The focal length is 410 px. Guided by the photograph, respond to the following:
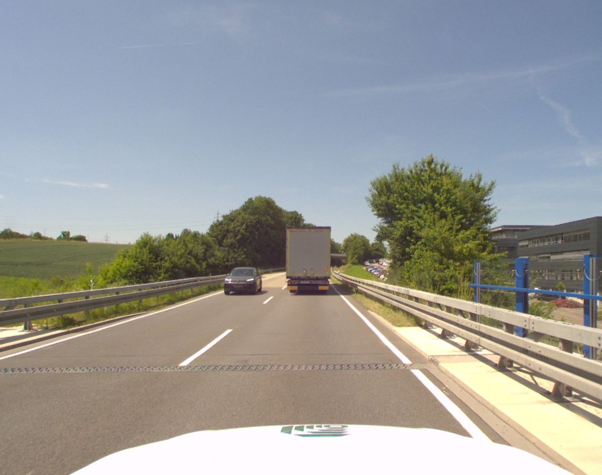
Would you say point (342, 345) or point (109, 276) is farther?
point (109, 276)

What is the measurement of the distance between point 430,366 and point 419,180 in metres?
23.8

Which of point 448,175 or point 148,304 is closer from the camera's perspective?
point 148,304

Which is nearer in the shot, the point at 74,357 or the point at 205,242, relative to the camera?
the point at 74,357

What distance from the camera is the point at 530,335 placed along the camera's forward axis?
504cm

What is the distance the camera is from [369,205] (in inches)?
1210

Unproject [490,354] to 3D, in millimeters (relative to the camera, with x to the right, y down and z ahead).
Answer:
(3037, 1850, 6453)

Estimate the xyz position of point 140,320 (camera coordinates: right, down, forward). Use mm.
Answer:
(-4856, 2507, 12543)

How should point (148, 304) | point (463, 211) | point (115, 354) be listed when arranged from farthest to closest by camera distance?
point (463, 211), point (148, 304), point (115, 354)

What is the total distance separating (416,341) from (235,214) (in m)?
70.0

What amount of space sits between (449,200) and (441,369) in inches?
861

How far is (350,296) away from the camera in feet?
69.7

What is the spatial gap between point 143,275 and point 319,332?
43.1 m

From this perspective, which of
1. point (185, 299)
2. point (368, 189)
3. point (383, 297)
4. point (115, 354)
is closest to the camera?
point (115, 354)

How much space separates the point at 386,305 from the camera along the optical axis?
45.9ft

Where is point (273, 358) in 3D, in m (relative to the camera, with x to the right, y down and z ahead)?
(-0.46, 2.03, 6.90)

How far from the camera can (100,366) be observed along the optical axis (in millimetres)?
6526

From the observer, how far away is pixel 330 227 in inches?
912

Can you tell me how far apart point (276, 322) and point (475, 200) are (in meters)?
19.7

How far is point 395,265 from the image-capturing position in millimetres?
28682

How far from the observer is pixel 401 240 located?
27.6 m

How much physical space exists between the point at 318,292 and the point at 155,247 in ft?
105

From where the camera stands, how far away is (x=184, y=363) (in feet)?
21.3
